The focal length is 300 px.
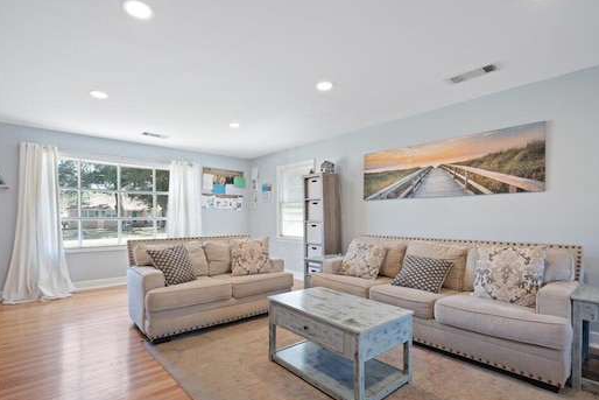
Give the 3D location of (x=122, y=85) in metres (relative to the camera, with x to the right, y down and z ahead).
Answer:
(-1.74, -1.12, 3.05)

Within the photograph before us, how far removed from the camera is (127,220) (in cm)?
528

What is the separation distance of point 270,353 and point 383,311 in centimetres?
95

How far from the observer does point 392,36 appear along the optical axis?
2.30 meters

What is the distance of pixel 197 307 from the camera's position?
2884mm

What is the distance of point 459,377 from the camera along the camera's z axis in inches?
83.9

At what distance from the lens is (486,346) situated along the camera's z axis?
7.25 feet

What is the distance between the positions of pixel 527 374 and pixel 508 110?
2.48 metres

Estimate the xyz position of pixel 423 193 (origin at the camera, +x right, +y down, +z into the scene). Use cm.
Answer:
(154, -7, 383)

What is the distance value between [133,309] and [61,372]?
0.86 metres

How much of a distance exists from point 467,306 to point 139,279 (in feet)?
9.40

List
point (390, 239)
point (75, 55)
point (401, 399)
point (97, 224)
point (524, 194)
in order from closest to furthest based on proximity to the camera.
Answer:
point (401, 399) < point (75, 55) < point (524, 194) < point (390, 239) < point (97, 224)

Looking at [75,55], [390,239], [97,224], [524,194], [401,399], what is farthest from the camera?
[97,224]

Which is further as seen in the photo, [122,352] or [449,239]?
[449,239]

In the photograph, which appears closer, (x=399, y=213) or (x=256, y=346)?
(x=256, y=346)

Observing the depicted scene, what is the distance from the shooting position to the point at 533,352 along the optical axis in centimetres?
201

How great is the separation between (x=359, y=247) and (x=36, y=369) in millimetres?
3144

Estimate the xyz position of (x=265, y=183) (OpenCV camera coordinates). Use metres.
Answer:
(-0.72, -0.32, 6.35)

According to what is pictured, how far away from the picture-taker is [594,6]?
1986 mm

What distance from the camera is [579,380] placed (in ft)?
6.48

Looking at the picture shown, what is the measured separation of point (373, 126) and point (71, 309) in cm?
463

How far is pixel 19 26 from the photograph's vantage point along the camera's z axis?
83.9 inches

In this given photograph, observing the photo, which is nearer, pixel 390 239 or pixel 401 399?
pixel 401 399
